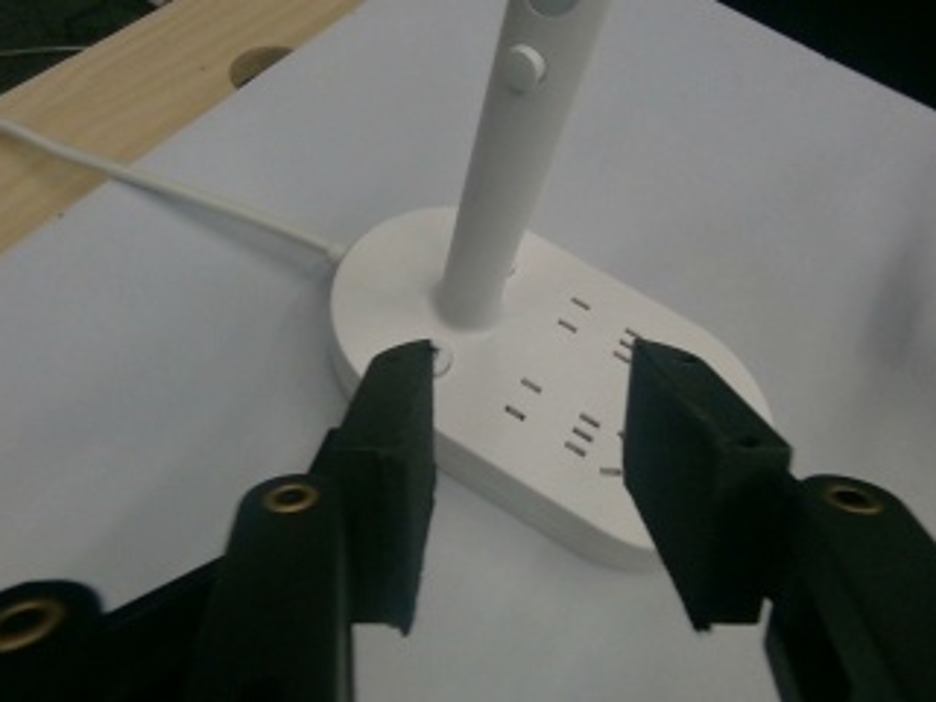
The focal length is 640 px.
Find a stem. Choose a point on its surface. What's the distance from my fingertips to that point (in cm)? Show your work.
Where the fingertips would meet: pixel (528, 393), depth ~ 11.4 cm
Stem: pixel (498, 176), depth ~ 17.3 cm
Ahead = object depth - fingertip depth = 17.3 - 11.4 = 5.9 cm
Right of the fingertips ~ -0.3 cm
Down from the fingertips ~ -5.5 cm
Straight-line distance = sqrt(ahead**2 + right**2 + down**2) = sqrt(5.9**2 + (-0.3)**2 + (-5.5)**2) = 8.1 cm
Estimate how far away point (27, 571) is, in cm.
19.9
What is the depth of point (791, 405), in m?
0.283
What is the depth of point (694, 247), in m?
0.321
